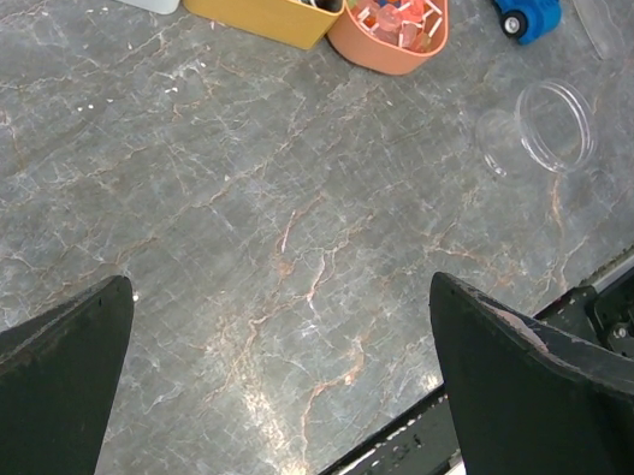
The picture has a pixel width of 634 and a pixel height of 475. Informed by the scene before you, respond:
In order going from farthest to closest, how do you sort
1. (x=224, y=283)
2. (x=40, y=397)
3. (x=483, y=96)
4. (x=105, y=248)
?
(x=483, y=96) > (x=224, y=283) > (x=105, y=248) > (x=40, y=397)

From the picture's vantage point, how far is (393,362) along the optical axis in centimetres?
40.1

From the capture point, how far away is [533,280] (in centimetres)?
48.4

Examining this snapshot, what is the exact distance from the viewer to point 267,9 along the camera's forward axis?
0.378 meters

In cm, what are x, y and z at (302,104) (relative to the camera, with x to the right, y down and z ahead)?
(-1.2, -10.7, 41.4)

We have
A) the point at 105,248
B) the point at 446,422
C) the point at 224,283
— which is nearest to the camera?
the point at 105,248

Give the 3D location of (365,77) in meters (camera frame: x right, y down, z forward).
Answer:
(0.041, -0.138, 0.448)

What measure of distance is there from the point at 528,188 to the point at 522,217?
3.3 cm

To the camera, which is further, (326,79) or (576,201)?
(576,201)

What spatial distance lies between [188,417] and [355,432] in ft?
0.398

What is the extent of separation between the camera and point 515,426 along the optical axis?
98 mm

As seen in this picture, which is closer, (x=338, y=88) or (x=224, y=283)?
(x=224, y=283)

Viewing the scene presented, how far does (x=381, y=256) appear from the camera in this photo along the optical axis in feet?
1.367

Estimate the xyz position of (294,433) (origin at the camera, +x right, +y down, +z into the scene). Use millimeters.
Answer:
(-16, 133, 355)

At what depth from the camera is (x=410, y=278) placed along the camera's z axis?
1.394 ft

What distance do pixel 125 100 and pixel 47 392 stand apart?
296mm

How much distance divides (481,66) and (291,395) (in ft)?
1.198

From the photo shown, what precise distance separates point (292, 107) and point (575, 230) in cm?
31.1

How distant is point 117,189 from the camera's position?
335 millimetres

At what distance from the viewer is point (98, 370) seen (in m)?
0.121

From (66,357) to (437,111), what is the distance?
430mm

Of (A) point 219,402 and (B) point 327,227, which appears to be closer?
(A) point 219,402

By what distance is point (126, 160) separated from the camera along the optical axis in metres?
0.342
